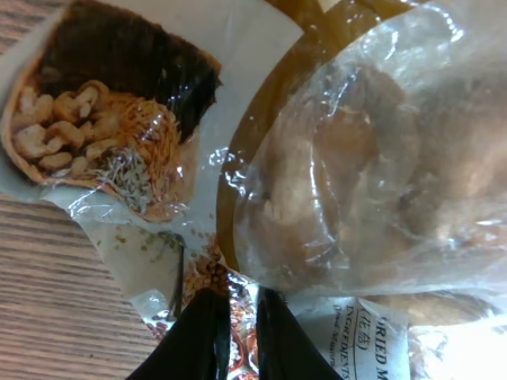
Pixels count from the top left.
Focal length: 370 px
[request] In gripper terms, how much left/right and up/down until the tool tip points at the white printed label near <407, 341>? Reply in plain English.
[reply] To point right at the white printed label near <407, 341>, I need to shift 4.6 centimetres to the right and 0.9 centimetres down.
[request] In this picture, how far from the camera is the white printed label near <407, 341>? Reply in plain English.
[reply] The camera sees the white printed label near <407, 341> at a depth of 9.7 centimetres.
